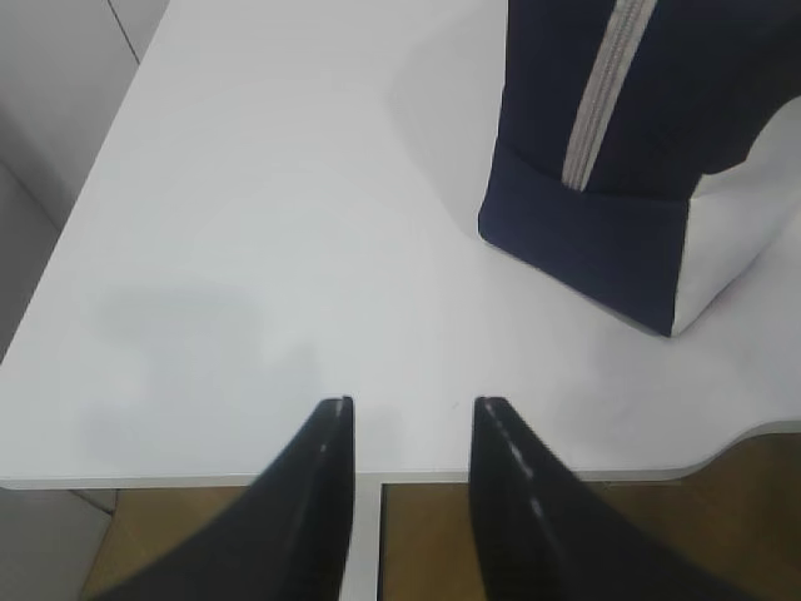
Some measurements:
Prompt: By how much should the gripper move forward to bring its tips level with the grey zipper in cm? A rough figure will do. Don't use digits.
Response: fourteen centimetres

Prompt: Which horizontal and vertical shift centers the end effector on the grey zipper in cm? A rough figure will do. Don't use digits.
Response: eight centimetres to the right, seven centimetres up

